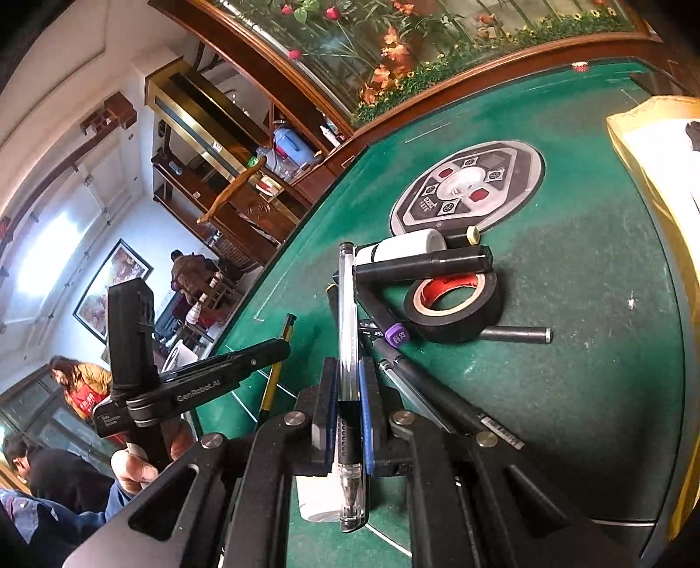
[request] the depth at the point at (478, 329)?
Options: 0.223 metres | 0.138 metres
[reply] 0.138 metres
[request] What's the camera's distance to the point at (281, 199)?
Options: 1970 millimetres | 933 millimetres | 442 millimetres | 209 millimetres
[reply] 1970 millimetres
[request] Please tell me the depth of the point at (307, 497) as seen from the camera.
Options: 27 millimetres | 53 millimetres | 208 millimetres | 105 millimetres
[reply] 105 millimetres
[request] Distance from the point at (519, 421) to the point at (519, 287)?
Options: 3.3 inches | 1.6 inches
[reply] 3.3 inches
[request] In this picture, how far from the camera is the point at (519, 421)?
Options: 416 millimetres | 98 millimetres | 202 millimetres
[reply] 98 millimetres
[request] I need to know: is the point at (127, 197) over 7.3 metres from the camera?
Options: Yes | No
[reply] No
